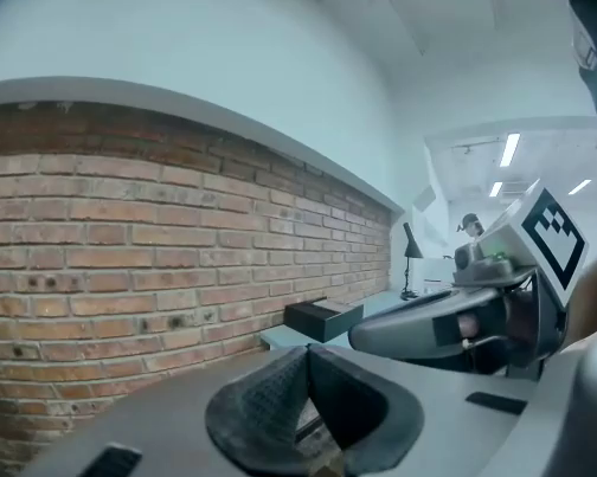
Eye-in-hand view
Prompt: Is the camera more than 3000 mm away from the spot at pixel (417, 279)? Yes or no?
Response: No

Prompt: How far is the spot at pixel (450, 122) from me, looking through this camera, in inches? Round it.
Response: About 45 in

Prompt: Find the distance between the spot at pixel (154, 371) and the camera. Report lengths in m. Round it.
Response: About 0.35 m

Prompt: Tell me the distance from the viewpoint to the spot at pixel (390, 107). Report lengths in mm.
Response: About 1439 mm

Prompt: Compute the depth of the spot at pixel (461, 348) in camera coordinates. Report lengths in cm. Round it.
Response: About 7 cm

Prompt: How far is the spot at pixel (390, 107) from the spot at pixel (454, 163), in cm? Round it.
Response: About 291 cm

